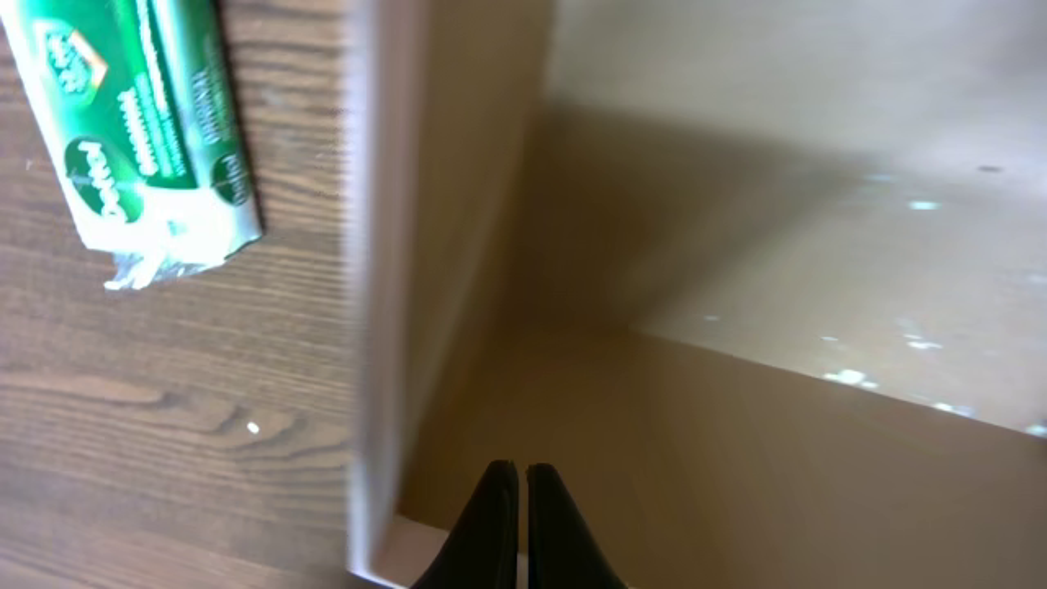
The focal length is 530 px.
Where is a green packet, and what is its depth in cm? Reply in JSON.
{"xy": [121, 62], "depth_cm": 14.2}
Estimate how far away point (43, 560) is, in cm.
36.8
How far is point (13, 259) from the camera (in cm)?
23.0
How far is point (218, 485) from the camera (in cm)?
27.3
